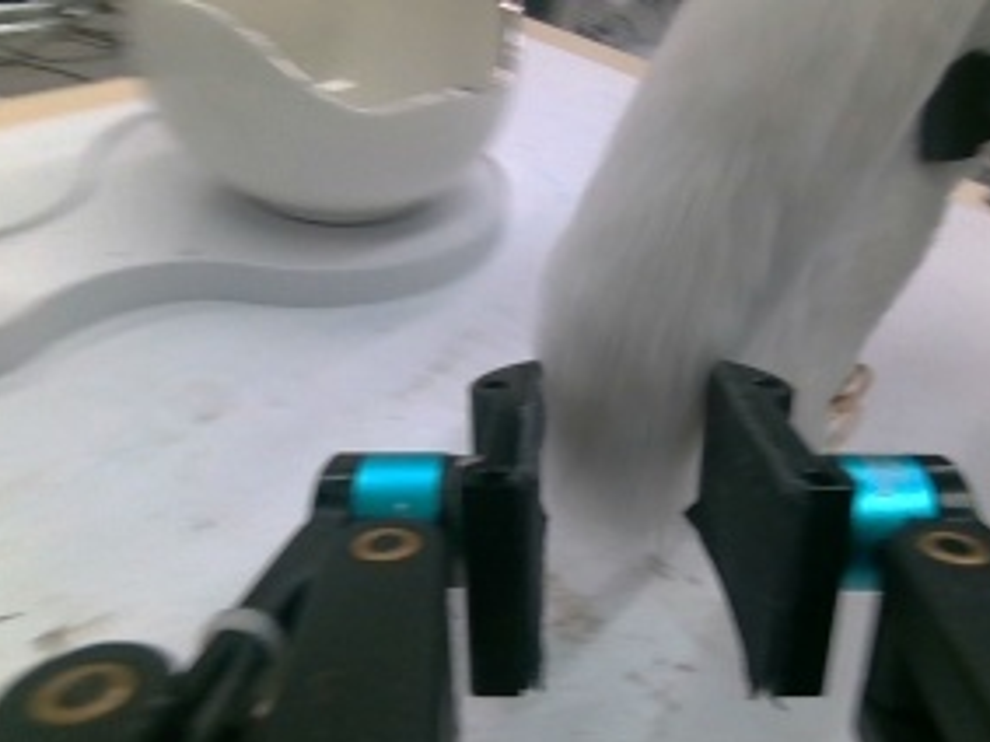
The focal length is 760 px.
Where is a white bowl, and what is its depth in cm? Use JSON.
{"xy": [369, 117], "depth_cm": 24.0}
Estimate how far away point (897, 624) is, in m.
0.071
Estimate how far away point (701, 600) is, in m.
0.207
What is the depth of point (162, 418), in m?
0.221
